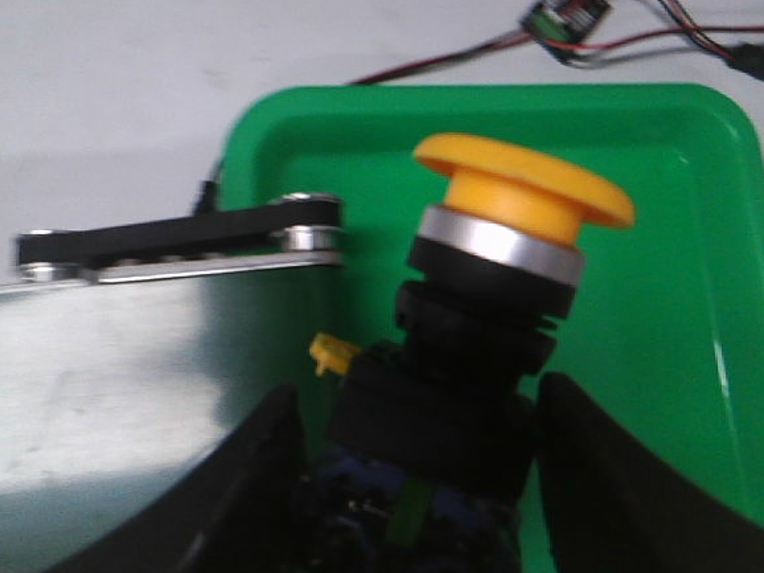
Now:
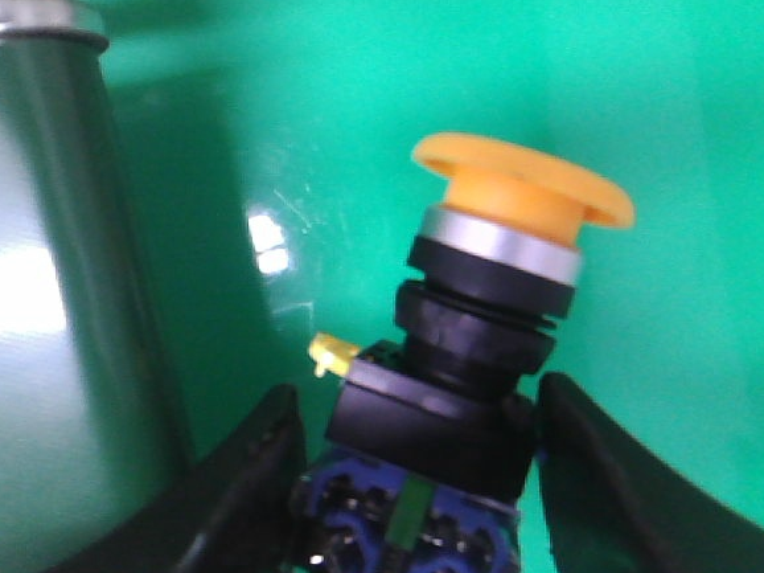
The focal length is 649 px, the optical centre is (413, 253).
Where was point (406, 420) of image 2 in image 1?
moved
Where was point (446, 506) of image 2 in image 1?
moved
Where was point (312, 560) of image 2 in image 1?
on the gripper
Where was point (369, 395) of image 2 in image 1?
moved
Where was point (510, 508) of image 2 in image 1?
on the gripper
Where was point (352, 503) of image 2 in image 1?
on the gripper
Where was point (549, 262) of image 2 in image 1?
moved
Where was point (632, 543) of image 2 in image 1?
on the gripper
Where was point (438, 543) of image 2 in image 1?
moved
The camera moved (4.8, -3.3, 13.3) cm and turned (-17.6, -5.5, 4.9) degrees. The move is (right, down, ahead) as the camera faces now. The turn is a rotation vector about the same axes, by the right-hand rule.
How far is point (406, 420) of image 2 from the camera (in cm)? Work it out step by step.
Same point in image 1: it moved, so can't triangulate
Depth by eye ≈ 9.9 cm
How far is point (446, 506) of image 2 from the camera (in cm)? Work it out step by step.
Same point in image 1: it moved, so can't triangulate
Depth by eye ≈ 9.6 cm
